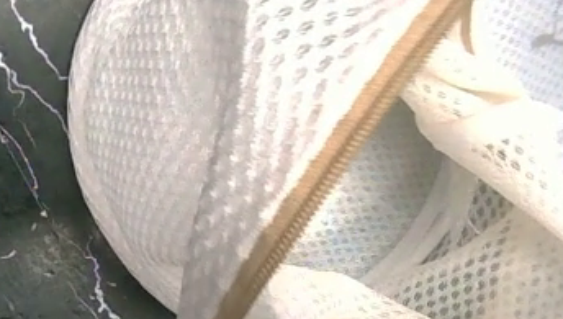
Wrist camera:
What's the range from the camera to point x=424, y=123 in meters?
0.239 meters
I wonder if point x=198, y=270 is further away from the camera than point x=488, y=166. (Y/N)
N
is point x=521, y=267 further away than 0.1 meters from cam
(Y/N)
Y
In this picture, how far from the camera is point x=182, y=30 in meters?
0.165 meters
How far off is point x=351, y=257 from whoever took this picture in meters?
0.286 meters
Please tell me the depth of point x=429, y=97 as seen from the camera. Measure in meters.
0.229 meters
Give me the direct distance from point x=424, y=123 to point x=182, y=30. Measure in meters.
0.102 meters
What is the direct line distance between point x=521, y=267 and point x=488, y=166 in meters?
0.038 meters
